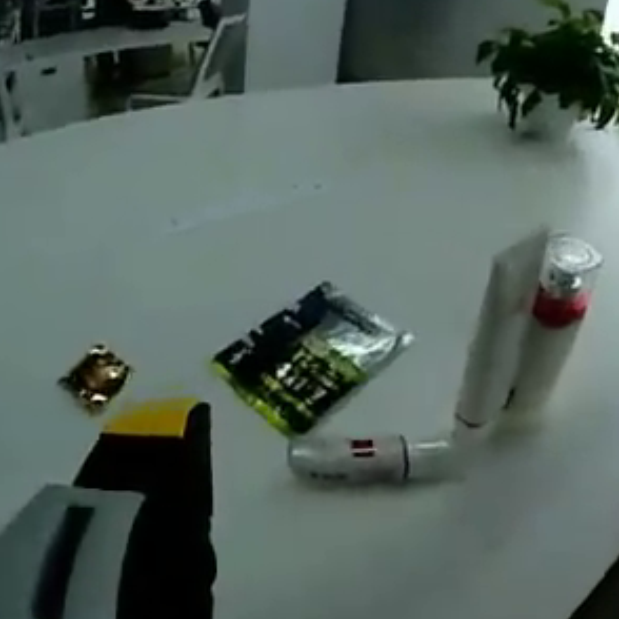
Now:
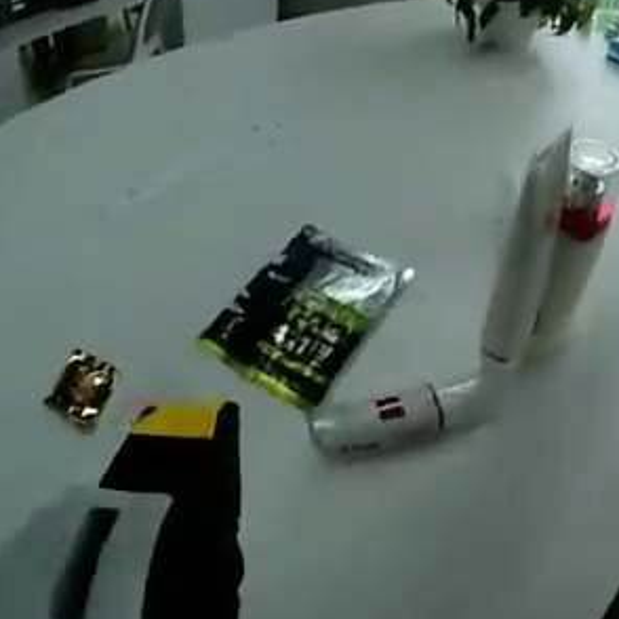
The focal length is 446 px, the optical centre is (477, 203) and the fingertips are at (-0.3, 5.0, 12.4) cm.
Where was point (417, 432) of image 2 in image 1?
[383, 473]
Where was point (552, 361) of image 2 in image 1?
[526, 437]
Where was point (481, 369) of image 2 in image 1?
[453, 432]
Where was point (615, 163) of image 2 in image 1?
[590, 260]
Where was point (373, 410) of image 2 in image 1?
[348, 449]
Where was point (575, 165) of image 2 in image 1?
[551, 259]
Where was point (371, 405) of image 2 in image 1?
[347, 444]
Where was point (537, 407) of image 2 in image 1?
[507, 472]
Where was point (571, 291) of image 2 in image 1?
[547, 373]
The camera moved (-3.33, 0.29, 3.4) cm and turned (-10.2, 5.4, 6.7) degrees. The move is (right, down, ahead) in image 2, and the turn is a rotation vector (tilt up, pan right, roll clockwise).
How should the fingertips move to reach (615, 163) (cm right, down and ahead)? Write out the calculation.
In image 1: (590, 260)
Lens distortion: small
Corrected for the turn = (590, 260) rotated by (10.2, -5.4, -6.7) degrees = (547, 169)
Disparity in x = 547 − 615 = -68 px
Pixels from centre = 547 − 477 = 70 px
Depth = (focal length × move right − pixels from centre × move ahead) / disparity = (446 × (-3.33) − 70 × 3.4) / (-68) = (-1485.18 − 238) / (-68) = -1723.18 / (-68) = 25.3 cm
Right of the camera ≈ 8.2 cm
Down from the camera ≈ -2.4 cm
Offset = (right, down, depth) − fingertips = (8.2, -2.4, 25.3) − (-0.3, 5.0, 12.4) = (8.5, -7.4, 12.9) cm
Would the fingertips close on that exact spot? no
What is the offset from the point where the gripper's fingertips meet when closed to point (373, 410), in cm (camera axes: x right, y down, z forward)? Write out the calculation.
In image 1: (348, 449)
Lens distortion: too large to triangulate
Estimated depth ≈ 24.7 cm
Right of the camera ≈ -6.4 cm
Down from the camera ≈ 12.7 cm
Offset = (right, down, depth) − fingertips = (-6.4, 12.7, 24.7) − (-0.3, 5.0, 12.4) = (-6.1, 7.7, 12.3) cm
Would the fingertips close on that exact spot? no
